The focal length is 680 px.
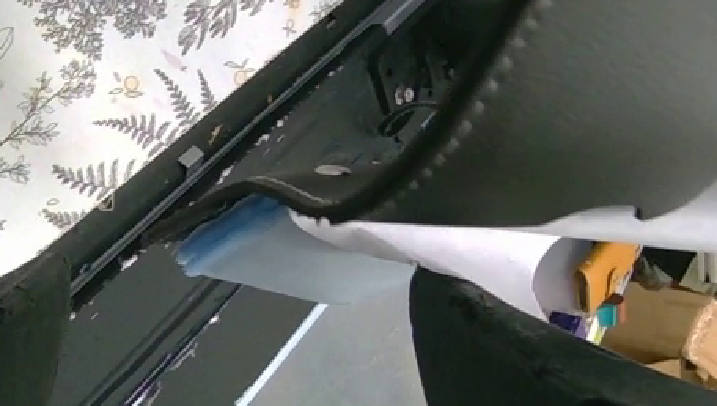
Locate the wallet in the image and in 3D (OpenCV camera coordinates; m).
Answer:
[596,35], at (0.027, -0.019, 0.083)

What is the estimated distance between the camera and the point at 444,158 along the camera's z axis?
89 mm

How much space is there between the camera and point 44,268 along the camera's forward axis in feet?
0.410

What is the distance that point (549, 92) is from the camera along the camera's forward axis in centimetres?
8.7

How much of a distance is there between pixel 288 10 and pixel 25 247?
205 mm

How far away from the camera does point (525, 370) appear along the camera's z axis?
3.63 inches

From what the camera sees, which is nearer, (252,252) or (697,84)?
(697,84)

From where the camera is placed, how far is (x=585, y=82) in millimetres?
90

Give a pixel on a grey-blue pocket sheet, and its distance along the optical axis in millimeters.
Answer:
(266, 255), 137 millimeters

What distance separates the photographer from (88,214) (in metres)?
0.298

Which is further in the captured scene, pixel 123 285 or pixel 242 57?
pixel 242 57

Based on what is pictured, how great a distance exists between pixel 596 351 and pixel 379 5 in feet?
1.327

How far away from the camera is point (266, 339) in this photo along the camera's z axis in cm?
40.3

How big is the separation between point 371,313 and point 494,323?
1.285ft

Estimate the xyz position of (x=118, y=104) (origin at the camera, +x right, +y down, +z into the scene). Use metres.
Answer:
(-0.112, -0.046, 0.303)

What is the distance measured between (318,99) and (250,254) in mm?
294

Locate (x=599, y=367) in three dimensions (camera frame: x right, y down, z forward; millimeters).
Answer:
(30, 21, 92)

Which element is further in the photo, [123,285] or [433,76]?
[433,76]

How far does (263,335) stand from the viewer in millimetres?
401
